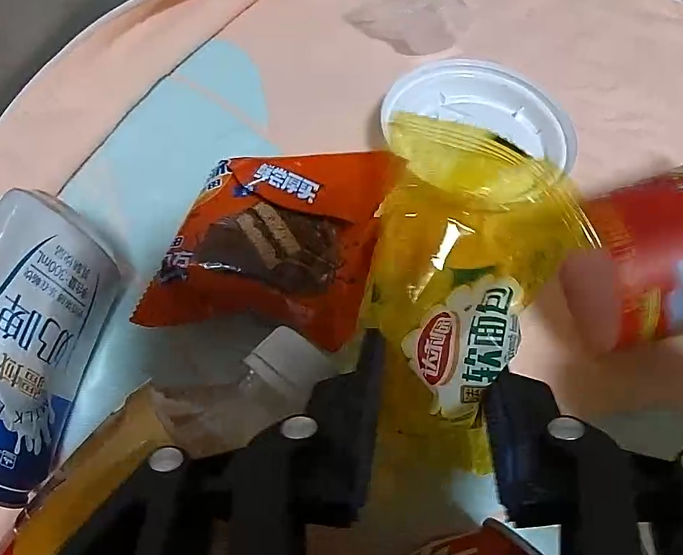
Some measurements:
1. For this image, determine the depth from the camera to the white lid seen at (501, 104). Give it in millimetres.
Around 210 millimeters.
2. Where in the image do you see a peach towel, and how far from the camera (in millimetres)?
(609, 53), 240 millimeters
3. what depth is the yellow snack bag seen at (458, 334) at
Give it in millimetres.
106 millimeters or so.
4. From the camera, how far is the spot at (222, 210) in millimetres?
It's roughly 155 millimeters from the lens.
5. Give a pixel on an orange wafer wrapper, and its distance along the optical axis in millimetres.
(264, 248), 145 millimeters
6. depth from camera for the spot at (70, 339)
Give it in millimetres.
141 millimeters from the camera.
